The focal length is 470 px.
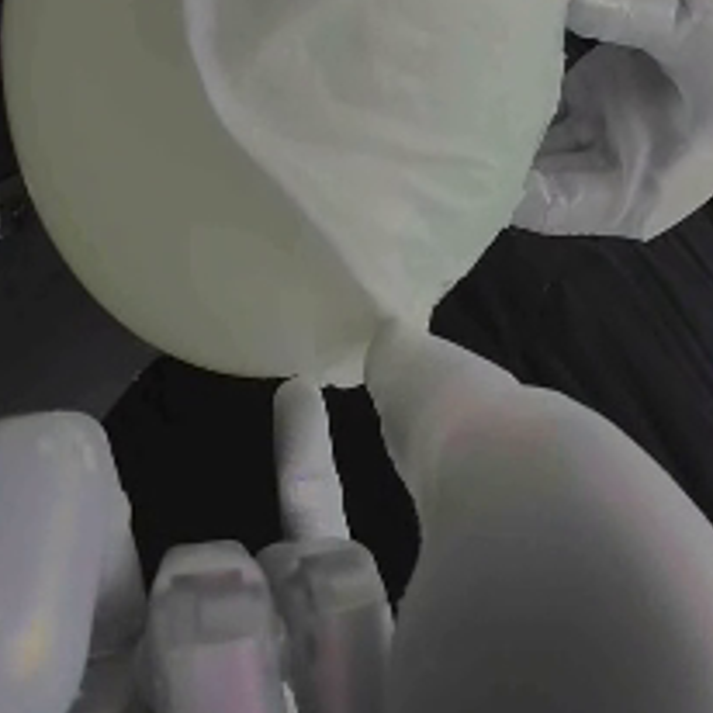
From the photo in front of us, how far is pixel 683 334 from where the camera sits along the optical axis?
1.32 m

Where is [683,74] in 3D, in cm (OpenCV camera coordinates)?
(14.5, -11.6, 17.6)

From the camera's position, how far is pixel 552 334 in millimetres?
1048

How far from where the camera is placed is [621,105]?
21.8 centimetres

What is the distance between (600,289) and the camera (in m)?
1.22

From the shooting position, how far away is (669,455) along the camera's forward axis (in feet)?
3.36

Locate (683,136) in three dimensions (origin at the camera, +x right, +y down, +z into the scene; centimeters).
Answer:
(16.1, -10.1, 19.9)

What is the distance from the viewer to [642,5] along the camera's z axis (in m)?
0.15

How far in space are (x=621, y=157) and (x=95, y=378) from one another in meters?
0.33

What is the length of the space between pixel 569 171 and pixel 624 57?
69 mm

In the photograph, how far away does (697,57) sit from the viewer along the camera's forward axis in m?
0.17

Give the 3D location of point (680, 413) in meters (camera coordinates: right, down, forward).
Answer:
(0.918, 0.089, 1.128)

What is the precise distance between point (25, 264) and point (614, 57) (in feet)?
1.00

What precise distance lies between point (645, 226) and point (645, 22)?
9.2cm

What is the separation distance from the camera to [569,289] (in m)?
1.16

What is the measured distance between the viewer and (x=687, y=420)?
1.13 metres
